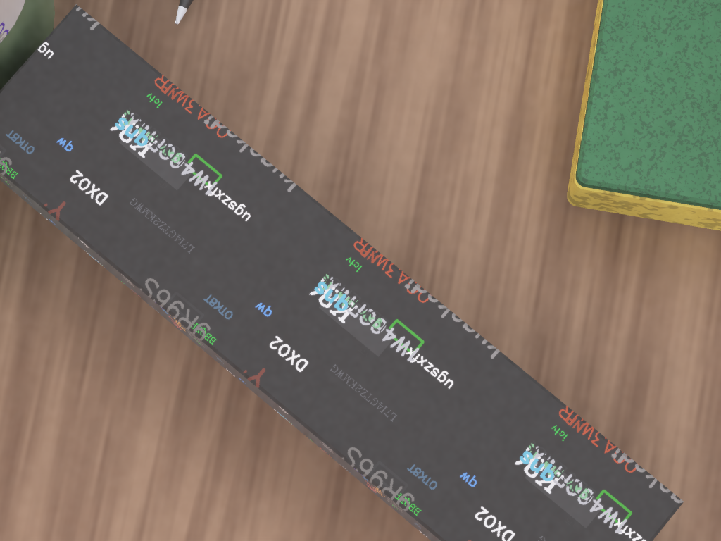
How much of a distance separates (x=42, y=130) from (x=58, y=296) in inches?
2.07

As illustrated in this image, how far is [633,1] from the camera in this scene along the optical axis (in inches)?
21.13

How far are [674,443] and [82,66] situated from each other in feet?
0.61

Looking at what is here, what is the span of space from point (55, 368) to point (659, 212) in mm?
168

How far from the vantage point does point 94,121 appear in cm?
52.8

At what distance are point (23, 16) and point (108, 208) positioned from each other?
56mm

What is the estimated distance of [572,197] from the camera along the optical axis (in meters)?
0.55

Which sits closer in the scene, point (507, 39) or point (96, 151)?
point (96, 151)

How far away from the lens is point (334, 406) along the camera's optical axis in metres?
0.52

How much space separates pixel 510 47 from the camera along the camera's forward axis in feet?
1.86

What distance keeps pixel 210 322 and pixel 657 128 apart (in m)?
0.13

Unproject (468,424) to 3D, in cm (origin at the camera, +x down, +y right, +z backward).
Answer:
(3.9, 2.7, -51.4)

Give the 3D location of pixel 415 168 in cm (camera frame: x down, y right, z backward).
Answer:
(-2.8, 1.5, -56.3)

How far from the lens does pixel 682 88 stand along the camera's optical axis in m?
0.53

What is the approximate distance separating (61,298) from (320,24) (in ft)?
0.34

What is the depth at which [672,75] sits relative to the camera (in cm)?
53.3

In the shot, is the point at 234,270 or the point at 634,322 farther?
the point at 634,322

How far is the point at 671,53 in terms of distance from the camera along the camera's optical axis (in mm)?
534

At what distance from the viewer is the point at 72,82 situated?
529mm

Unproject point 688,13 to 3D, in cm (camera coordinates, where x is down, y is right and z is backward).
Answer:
(-6.7, 8.6, -53.6)
